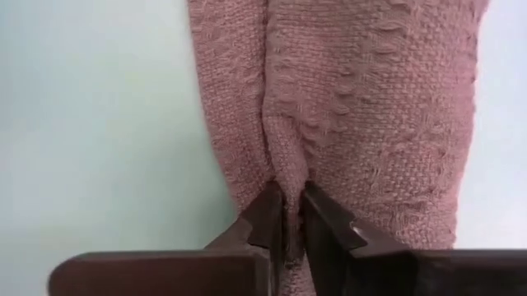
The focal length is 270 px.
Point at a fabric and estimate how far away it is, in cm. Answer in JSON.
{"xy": [338, 77], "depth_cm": 10.3}
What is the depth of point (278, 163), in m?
0.107
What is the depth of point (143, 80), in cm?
10.9
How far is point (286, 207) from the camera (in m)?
0.102
